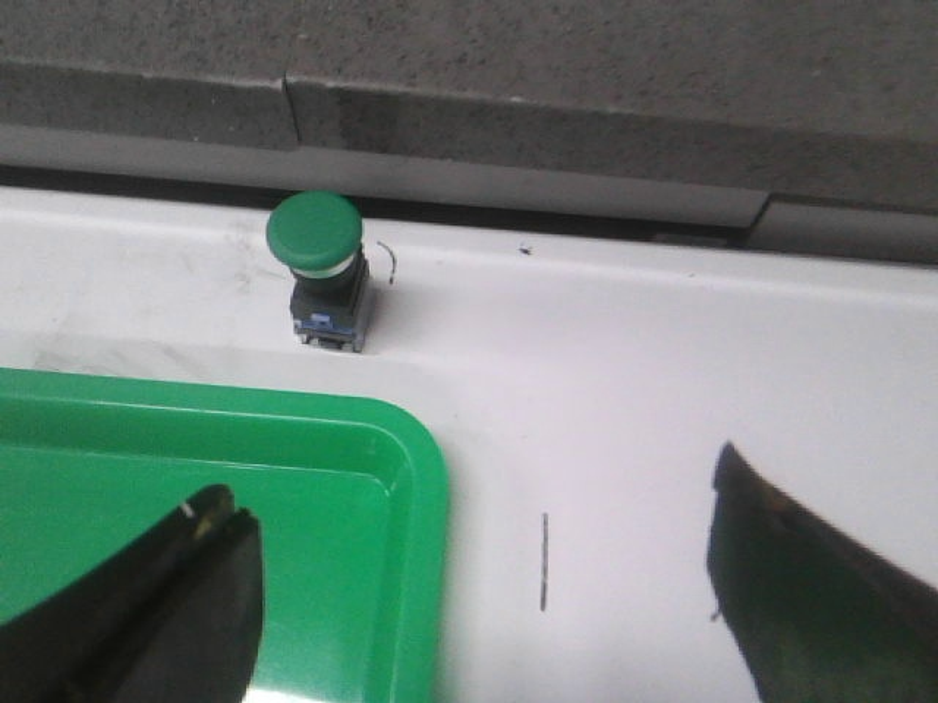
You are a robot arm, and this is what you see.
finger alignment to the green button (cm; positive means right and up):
(-6.3, +1.1)
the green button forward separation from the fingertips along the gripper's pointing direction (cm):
18.2
